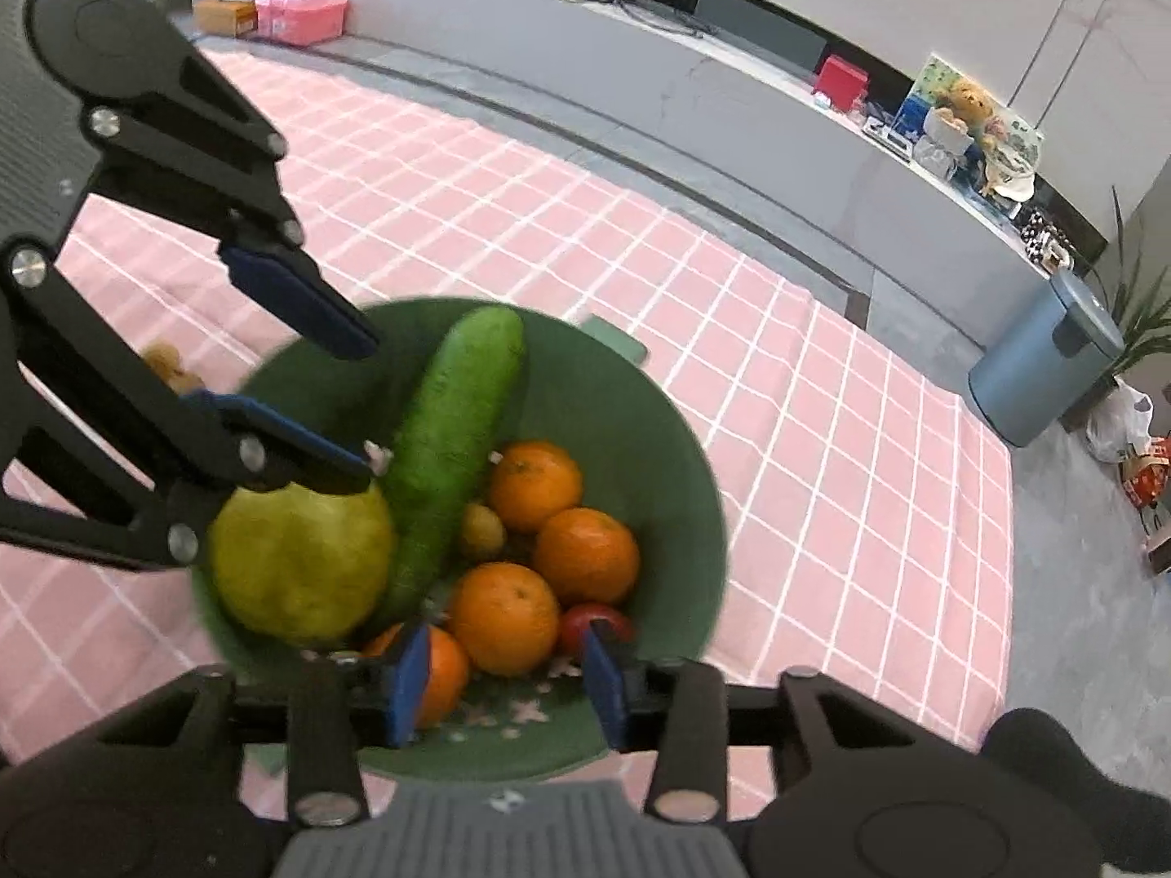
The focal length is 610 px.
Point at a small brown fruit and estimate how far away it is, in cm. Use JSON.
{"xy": [482, 531], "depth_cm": 26.2}
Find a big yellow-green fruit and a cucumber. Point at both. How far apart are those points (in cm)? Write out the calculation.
Big yellow-green fruit: pixel (299, 566), depth: about 17.3 cm
Cucumber: pixel (454, 436), depth: about 23.1 cm
Difference across the image: about 6.0 cm
Depth difference = 23.1 - 17.3 = 5.8 cm
Total distance = sqrt(difference across the image^2 + depth difference^2) = sqrt(6.0^2 + 5.8^2) = 8.3 cm
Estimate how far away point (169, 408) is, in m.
0.11
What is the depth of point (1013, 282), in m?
1.10
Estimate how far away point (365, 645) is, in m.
0.23
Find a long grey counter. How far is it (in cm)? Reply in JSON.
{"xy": [682, 44], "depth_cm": 120.0}
